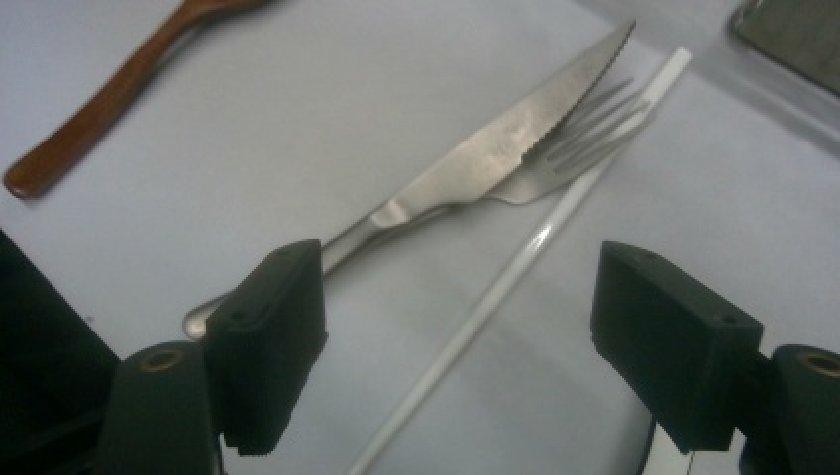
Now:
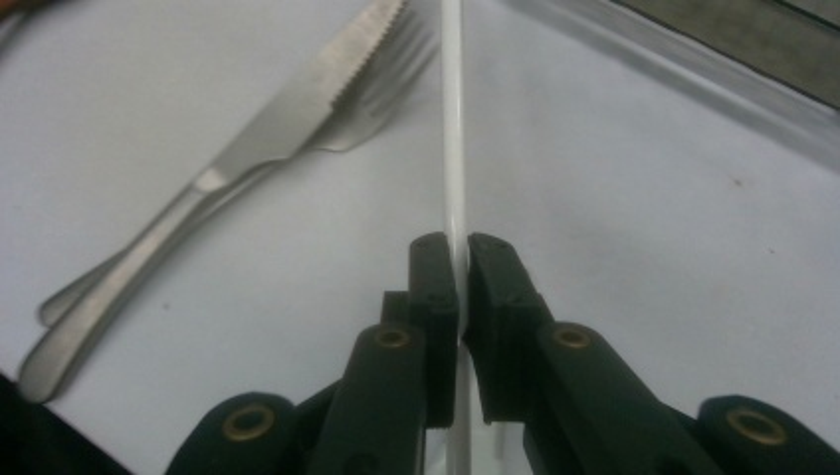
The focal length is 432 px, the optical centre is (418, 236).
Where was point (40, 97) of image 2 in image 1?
[214, 106]
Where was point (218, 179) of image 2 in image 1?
[398, 214]
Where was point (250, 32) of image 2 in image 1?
[432, 71]
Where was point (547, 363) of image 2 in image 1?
on the gripper
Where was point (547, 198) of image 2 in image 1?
[732, 284]
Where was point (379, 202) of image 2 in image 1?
[553, 262]
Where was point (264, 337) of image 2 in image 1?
[418, 387]
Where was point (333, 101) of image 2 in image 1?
[524, 154]
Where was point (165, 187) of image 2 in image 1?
[329, 213]
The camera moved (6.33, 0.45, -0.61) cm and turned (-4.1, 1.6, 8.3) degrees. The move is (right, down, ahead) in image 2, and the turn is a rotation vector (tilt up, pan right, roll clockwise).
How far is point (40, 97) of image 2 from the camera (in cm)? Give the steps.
Match in image 1: (214, 106)
Lens distortion: small
With the camera's turn undone = (214, 106) rotated by (4.1, -1.6, -8.3) degrees = (175, 103)
Disparity in x = 175 − 40 = 135 px
Pixels from centre = 175 − 418 = -243 px
Depth = (focal length × move right − pixels from centre × move ahead) / disparity = (432 × 6.33 − (-243) × (-0.61)) / 135 = (2734.56 − 148.23) / 135 = 2586.33 / 135 = 19.2 cm
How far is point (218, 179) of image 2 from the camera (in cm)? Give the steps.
Match in image 1: (398, 214)
Lens distortion: small
With the camera's turn undone = (398, 214) rotated by (4.1, -1.6, -8.3) degrees = (381, 187)
Disparity in x = 381 − 218 = 163 px
Pixels from centre = 381 − 418 = -37 px
Depth = (focal length × move right − pixels from centre × move ahead) / disparity = (432 × 6.33 − (-37) × (-0.61)) / 163 = (2734.56 − 22.57) / 163 = 2711.99 / 163 = 16.6 cm
